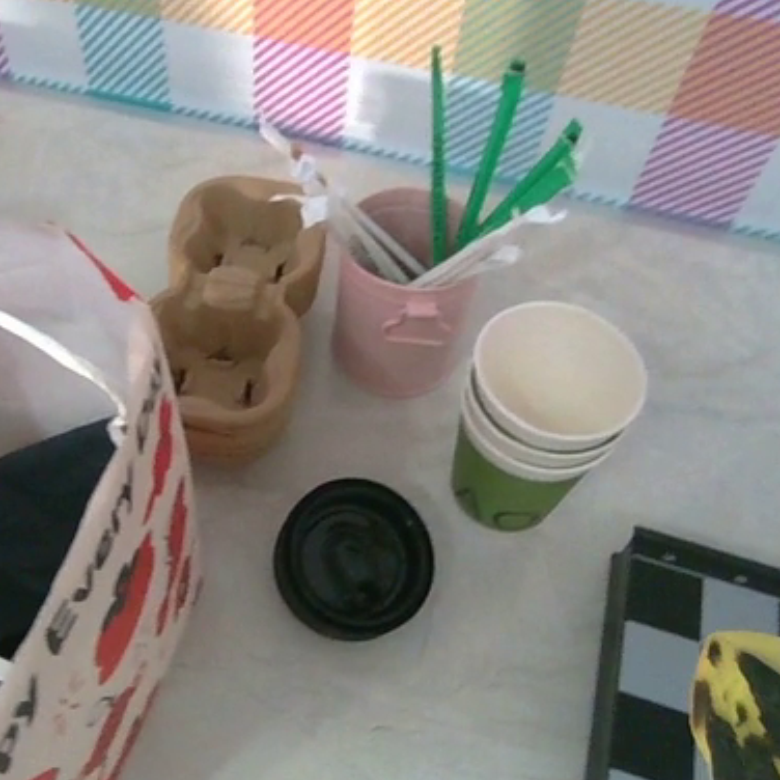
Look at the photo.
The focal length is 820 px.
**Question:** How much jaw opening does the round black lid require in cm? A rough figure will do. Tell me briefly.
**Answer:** Edge to edge, the round black lid spans 9 cm.

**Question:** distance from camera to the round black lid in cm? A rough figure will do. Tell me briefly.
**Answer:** The round black lid sits 48 cm from the camera.

